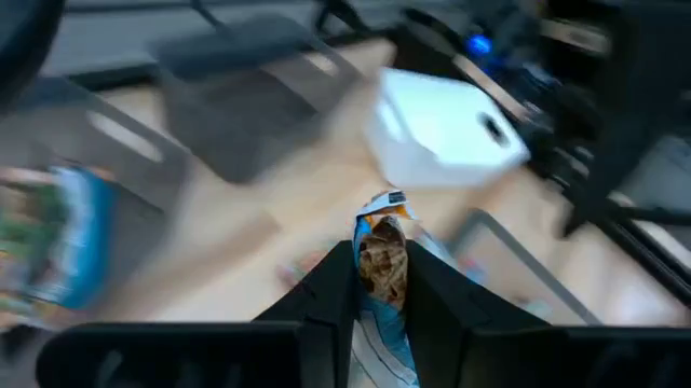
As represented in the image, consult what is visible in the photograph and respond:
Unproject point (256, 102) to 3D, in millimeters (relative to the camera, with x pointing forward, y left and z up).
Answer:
(435, 114, 119)

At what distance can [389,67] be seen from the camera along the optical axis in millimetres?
592

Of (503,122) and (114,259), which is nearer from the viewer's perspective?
(114,259)

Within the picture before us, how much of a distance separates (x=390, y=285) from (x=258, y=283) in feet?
0.79

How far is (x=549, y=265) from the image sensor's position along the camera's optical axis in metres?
0.49

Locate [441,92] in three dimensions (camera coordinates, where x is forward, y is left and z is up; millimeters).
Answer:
(497, -132, 151)

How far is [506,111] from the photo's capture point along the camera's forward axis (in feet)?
2.27

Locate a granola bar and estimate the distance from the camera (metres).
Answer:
(381, 257), 0.088 metres

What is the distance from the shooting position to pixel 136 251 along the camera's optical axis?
0.911 feet

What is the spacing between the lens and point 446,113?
18.53 inches

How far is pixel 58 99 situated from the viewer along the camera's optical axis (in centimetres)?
32.4

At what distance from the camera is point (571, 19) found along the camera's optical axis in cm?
16.3

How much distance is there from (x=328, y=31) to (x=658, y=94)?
595mm

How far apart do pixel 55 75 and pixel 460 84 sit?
481mm

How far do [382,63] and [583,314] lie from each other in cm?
50.1

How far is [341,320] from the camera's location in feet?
0.21

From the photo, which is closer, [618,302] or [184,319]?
[184,319]

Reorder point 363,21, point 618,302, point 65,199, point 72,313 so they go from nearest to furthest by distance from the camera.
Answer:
point 72,313, point 65,199, point 618,302, point 363,21
